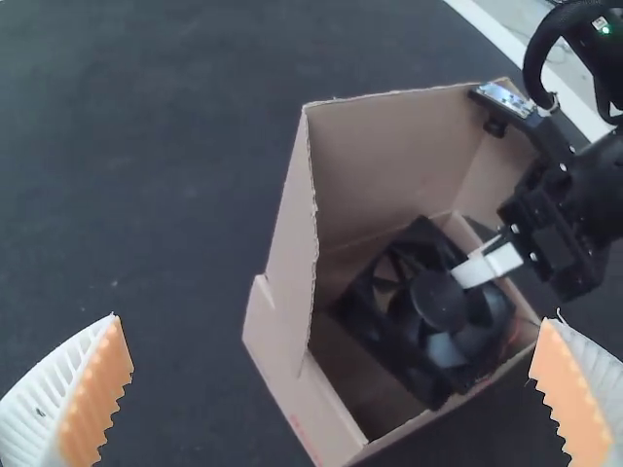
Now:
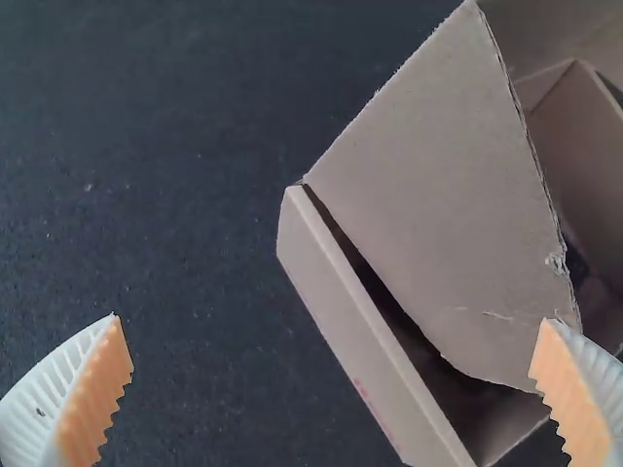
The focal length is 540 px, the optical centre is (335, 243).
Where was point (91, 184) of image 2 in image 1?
[117, 281]
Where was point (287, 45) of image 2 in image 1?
[255, 205]
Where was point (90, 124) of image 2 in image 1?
[116, 240]
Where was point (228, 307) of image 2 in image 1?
[207, 369]
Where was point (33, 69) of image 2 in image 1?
[72, 192]
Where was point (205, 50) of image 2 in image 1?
[199, 202]
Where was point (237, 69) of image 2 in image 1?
[220, 219]
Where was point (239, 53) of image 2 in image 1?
[222, 207]
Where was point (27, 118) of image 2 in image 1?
[68, 226]
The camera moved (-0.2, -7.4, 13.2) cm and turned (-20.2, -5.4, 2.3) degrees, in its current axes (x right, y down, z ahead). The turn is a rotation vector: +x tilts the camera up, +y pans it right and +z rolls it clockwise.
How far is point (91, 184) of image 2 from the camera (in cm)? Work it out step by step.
In image 1: (117, 281)
Lens distortion: too large to triangulate
Depth by eye ≈ 27.3 cm
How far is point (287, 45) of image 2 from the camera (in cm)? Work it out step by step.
In image 1: (255, 205)
Lens distortion: too large to triangulate
Depth by eye ≈ 32.4 cm
